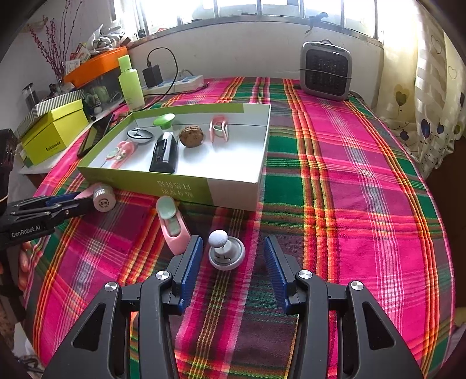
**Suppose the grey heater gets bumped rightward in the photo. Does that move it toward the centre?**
No.

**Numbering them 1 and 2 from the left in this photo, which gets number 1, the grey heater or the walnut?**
The walnut.

